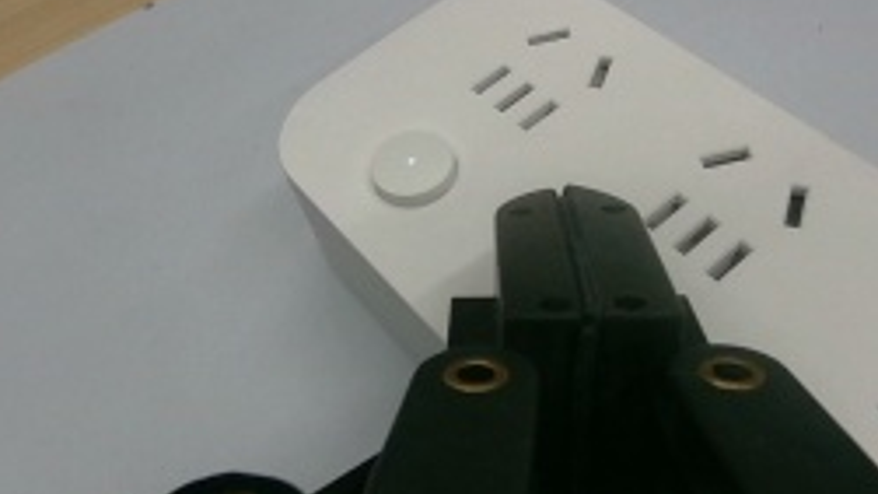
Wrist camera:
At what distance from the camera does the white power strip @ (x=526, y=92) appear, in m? 0.136 metres.
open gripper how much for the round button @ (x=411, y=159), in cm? 1.4 centimetres.
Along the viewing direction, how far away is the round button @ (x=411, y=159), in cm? 12.7 centimetres.
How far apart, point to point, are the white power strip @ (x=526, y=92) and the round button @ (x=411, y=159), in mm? 25 millimetres.
